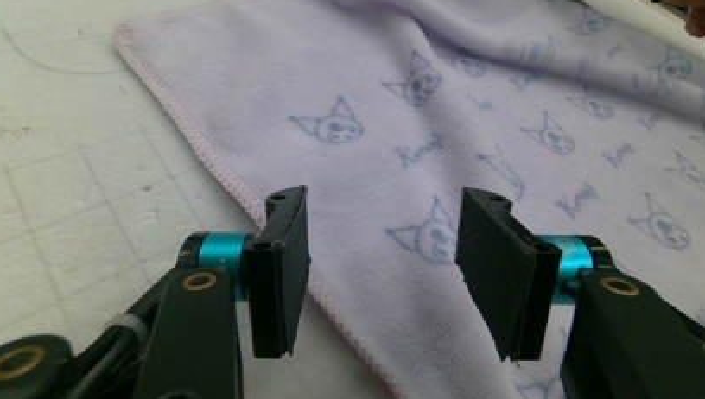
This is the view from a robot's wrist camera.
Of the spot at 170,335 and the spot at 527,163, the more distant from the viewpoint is the spot at 527,163.
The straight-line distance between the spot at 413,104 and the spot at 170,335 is 14.8 cm.
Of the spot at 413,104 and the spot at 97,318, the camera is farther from the spot at 413,104.
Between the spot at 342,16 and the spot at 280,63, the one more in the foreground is the spot at 280,63.
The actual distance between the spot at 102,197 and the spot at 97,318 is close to 3.8 cm.
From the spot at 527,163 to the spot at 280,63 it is 12.5 cm.
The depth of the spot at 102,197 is 11.4 cm.
